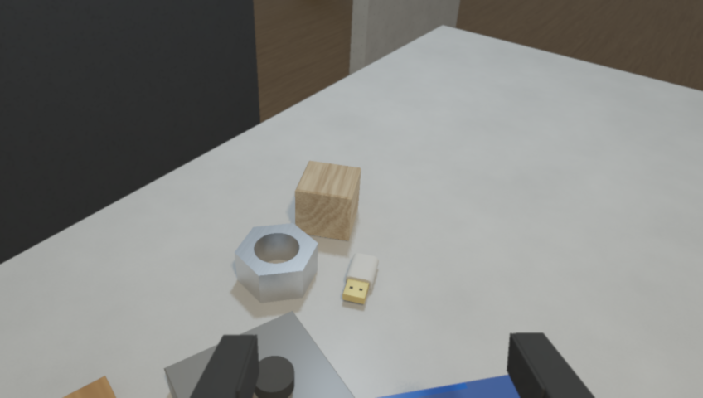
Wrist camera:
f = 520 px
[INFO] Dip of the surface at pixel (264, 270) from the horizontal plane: 2°
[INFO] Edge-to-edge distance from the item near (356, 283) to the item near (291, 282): 0.018 meters
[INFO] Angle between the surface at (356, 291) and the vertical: 90°
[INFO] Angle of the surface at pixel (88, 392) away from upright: 90°
